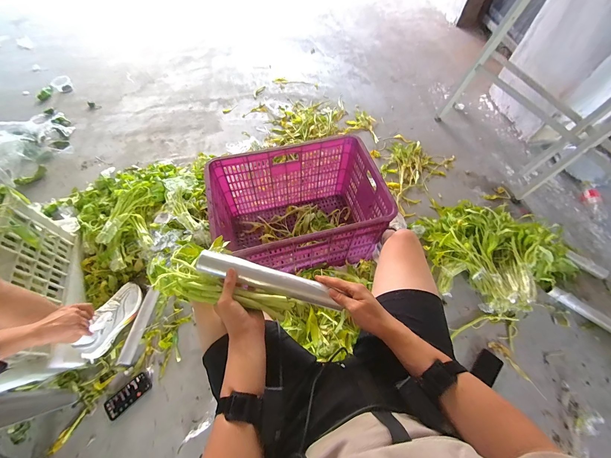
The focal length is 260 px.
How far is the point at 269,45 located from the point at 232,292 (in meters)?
2.228

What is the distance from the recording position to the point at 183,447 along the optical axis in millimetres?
860

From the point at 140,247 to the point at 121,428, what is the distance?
2.172ft

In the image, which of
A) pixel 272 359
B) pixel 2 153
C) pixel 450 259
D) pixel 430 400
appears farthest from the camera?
pixel 2 153

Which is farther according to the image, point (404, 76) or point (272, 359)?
point (404, 76)

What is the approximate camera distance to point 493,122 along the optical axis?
1.643 metres

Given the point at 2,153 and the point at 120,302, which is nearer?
the point at 120,302

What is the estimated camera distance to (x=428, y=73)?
1.886m

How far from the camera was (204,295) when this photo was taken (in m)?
0.510

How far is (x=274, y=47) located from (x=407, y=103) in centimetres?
115.4

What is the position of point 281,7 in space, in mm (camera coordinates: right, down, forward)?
(-208, -1924, 2266)

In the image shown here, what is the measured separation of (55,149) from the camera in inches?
57.31

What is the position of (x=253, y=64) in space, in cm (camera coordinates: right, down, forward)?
(-39.4, -124.2, 196.9)

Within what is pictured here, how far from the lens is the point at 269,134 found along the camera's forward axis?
159.8 cm

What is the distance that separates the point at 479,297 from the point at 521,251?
240mm

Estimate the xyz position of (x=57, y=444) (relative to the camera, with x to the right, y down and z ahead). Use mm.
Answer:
(-819, 711, 861)

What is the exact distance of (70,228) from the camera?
3.675ft

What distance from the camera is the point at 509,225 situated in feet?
3.499

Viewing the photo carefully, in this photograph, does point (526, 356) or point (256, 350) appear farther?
point (526, 356)

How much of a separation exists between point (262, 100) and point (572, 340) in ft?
6.582

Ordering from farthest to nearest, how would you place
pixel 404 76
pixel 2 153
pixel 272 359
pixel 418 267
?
1. pixel 404 76
2. pixel 2 153
3. pixel 418 267
4. pixel 272 359

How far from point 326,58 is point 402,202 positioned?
1393mm

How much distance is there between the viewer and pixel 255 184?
3.749ft
